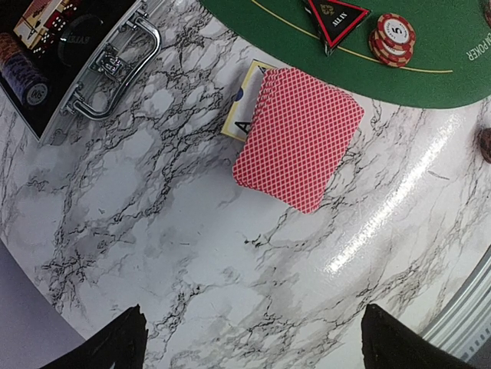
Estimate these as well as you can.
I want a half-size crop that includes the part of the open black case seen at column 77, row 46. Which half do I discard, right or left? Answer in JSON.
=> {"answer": "right"}
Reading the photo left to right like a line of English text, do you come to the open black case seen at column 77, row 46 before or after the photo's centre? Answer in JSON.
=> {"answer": "before"}
